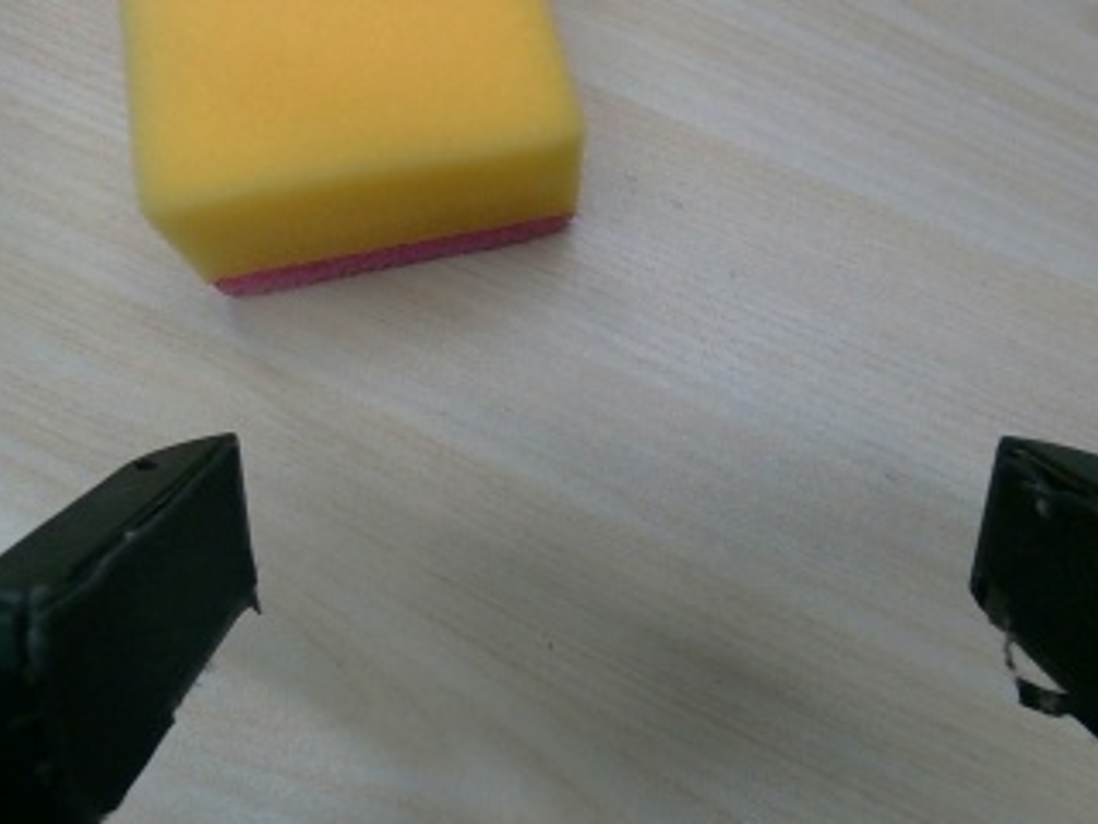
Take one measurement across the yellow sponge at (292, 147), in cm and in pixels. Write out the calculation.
Physical size: about 6.9 cm
Edges: (132, 147), (581, 147)
Size in pixels = 581 - 132 = 449 px
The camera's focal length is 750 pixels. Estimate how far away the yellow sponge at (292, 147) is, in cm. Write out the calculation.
Distance from the camera = focal length * physical size / size in pixels = 750 * 6.9 / 449 = 11.5 cm
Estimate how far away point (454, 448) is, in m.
0.136
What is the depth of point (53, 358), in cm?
13.9
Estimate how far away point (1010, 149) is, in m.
0.154
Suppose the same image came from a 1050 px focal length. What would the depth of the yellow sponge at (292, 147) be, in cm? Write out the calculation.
Distance from the camera = focal length * physical size / size in pixels = 1050 * 6.9 / 449 = 16.1 cm
